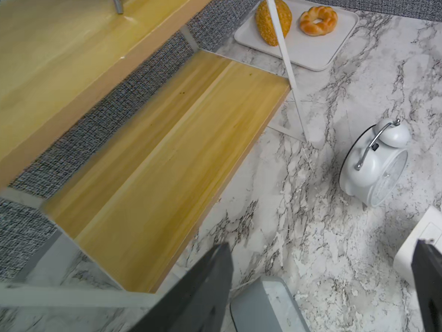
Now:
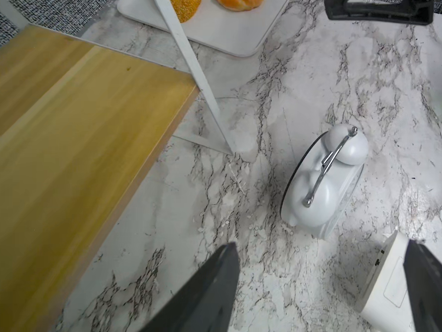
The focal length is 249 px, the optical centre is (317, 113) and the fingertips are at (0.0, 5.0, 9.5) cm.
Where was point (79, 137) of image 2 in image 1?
[225, 112]
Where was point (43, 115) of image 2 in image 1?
[208, 99]
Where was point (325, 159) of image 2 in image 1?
[373, 139]
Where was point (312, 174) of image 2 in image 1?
[363, 149]
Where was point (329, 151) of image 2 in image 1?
[377, 134]
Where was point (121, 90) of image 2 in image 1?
[246, 86]
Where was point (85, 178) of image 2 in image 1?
[226, 138]
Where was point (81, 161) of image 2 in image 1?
[225, 126]
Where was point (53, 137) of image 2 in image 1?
[212, 111]
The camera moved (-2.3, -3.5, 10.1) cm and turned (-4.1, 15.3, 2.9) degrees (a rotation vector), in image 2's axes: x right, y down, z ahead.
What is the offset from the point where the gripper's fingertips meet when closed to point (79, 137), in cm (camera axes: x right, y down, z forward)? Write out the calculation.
Same point in image 1: (225, 112)
Lens distortion: small
With the camera's turn undone = (225, 112) rotated by (4.1, -15.3, -2.9) degrees = (138, 100)
Parallax in x = 138 − 79 = 59 px
Pixels from centre = 138 − 317 = -179 px
Depth = (focal length × move right − pixels from centre × move ahead) / parallax = (249 × (-2.3) − (-179) × 10.1) / 59 = (-572.7 − (-1807.9)) / 59 = 1235.2 / 59 = 20.9 cm
Right of the camera ≈ -20.1 cm
Down from the camera ≈ 1.8 cm
From the fingertips = (right, down, depth) − fingertips = (-20.1, 1.8, 20.9) − (0.0, 5.0, 9.5) = (-20.1, -3.2, 11.4) cm
Between the fingers? no
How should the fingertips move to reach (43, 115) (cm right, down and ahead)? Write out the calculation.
Same point in image 1: (208, 99)
Lens distortion: small
With the camera's turn undone = (208, 99) rotated by (4.1, -15.3, -2.9) degrees = (113, 85)
Parallax in x = 113 − 43 = 70 px
Pixels from centre = 113 − 317 = -204 px
Depth = (focal length × move right − pixels from centre × move ahead) / parallax = (249 × (-2.3) − (-204) × 10.1) / 70 = (-572.7 − (-2060.4)) / 70 = 1487.7 / 70 = 21.3 cm
Right of the camera = (x − centre x) × depth / focal length = (43 − 317) × 21.3 / 249 = -23.4 cm
Down from the camera = (y − centre y) × depth / focal length = (115 − 113) × 21.3 / 249 = 0.2 cm
From the fingertips = (right, down, depth) − fingertips = (-23.4, 0.2, 21.3) − (0.0, 5.0, 9.5) = (-23.4, -4.8, 11.8) cm
Between the fingers? no
